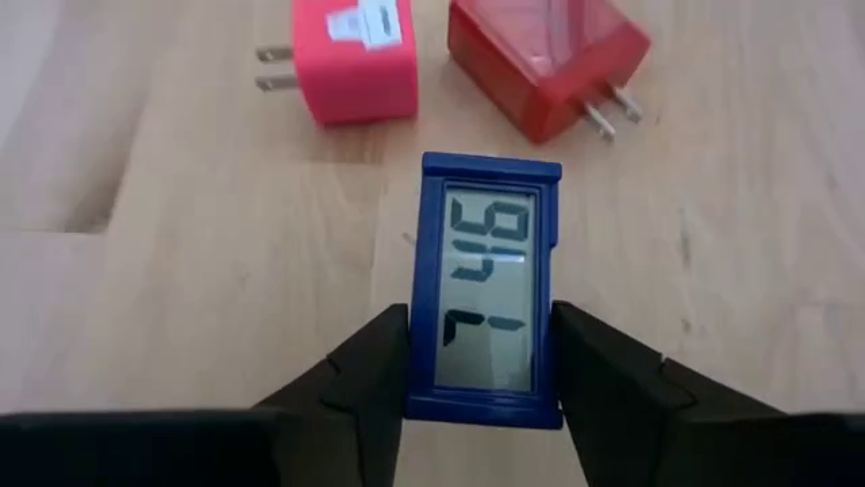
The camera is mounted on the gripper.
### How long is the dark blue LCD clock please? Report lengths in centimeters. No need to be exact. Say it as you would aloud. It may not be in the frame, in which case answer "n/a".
Six centimetres

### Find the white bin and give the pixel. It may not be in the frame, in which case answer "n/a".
n/a

